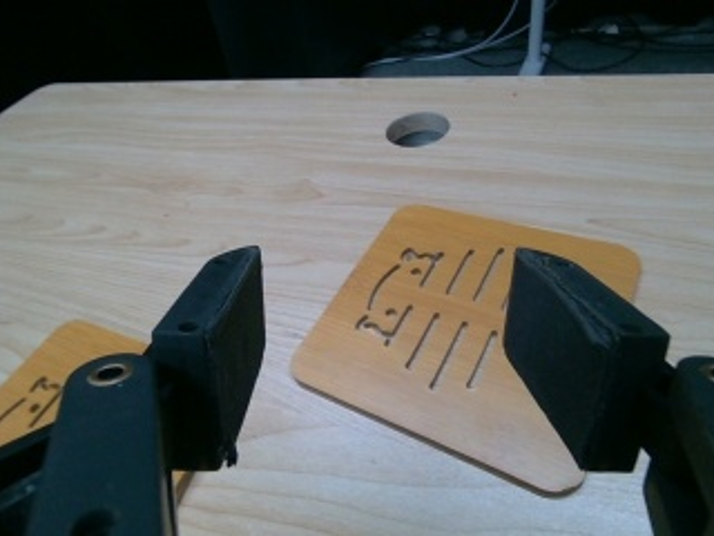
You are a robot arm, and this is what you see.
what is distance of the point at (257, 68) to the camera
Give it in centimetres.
150.7cm
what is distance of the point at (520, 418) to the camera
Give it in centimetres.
20.7cm
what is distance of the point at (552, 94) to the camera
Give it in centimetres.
37.8cm
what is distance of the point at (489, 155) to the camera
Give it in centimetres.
34.0cm
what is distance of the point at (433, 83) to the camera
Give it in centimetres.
42.6cm
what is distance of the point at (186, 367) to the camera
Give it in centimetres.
7.2cm
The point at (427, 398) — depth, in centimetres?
22.1cm
